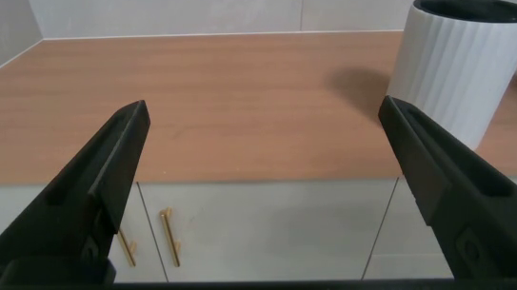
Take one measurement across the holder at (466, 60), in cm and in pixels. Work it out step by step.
Real size ~ 15.5 cm
Opposite edges: (405, 29), (509, 82)
Size in the image = sqrt((509 - 405)**2 + (82 - 29)**2) = 117 px
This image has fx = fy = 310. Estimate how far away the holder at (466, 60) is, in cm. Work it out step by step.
Depth = focal length * real size / size in the image = 310 * 15.5 / 117 = 41.1 cm
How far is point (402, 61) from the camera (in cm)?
45.8
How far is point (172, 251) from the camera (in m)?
0.549
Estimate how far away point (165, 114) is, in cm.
57.2
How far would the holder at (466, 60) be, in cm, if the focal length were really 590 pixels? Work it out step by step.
Depth = focal length * real size / size in the image = 590 * 15.5 / 117 = 78.2 cm
